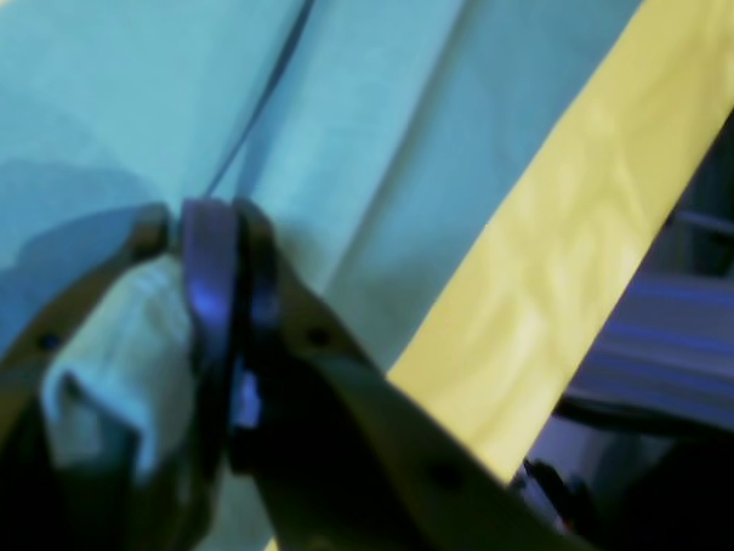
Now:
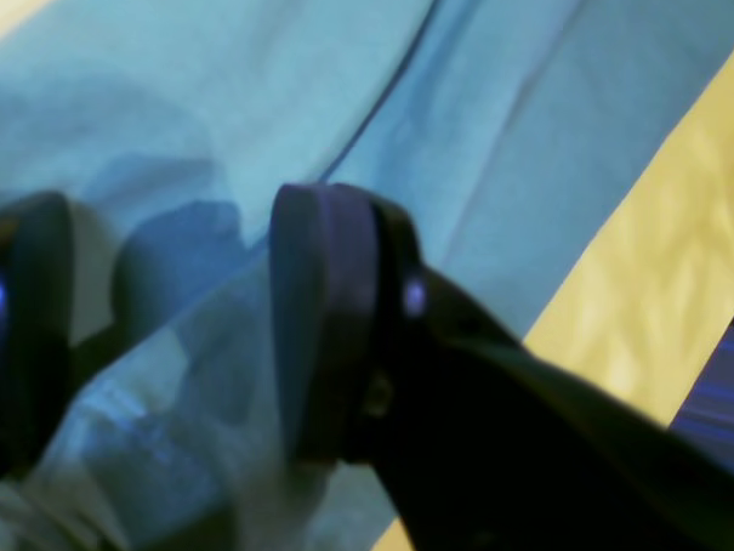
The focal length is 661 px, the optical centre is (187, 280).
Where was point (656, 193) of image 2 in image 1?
[556, 167]
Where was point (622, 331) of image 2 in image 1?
[528, 291]
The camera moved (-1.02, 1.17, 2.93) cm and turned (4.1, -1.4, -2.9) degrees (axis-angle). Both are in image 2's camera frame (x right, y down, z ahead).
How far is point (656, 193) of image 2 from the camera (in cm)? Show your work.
Same point in image 1: (556, 167)
Lens distortion: small
Without the rotation = (556, 167) rotated by (-4.1, 1.4, 2.9) degrees = (578, 233)
Shift in x = 578 - 656 = -78 px
Pixels from centre = 578 - 187 = 391 px
Depth = (focal length * move right - pixels from centre * move ahead) / shift = (661 * (-1.02) - 391 * 2.93) / (-78) = (-674.22 - 1145.63) / (-78) = -1819.85 / (-78) = 23.3 cm
